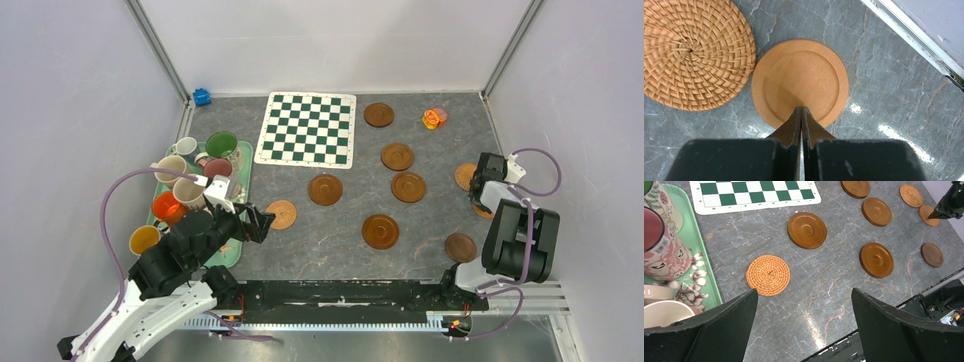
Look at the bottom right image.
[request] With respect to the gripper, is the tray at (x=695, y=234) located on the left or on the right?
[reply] left
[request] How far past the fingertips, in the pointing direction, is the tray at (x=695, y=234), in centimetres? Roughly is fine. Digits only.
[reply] 22
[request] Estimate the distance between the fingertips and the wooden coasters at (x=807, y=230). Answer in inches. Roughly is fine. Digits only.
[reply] 13
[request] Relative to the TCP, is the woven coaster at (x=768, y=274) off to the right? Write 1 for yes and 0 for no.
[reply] 0
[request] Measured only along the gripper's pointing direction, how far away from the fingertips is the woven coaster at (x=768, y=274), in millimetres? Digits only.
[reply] 153
